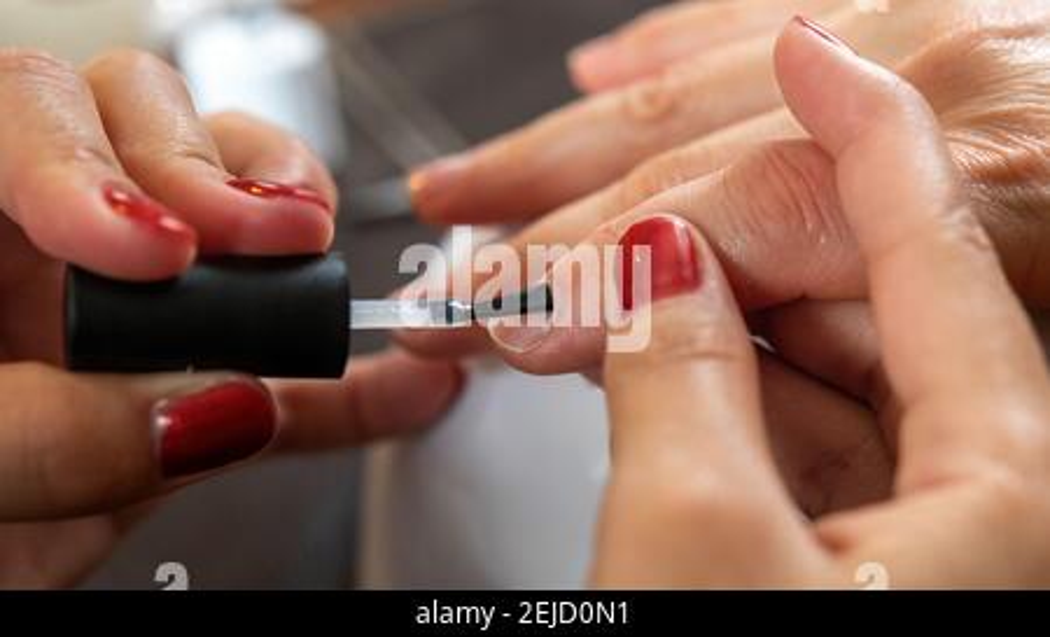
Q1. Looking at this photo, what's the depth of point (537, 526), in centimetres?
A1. Somewhere near 28.1 centimetres.

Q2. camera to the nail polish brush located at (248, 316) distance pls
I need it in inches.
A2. Close to 8.3 inches.

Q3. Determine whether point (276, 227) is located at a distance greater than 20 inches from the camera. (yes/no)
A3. no

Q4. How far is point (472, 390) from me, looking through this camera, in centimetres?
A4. It's 30.8 centimetres away.

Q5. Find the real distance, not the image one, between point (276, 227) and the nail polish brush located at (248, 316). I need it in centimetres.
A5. It comes to 1.4 centimetres.

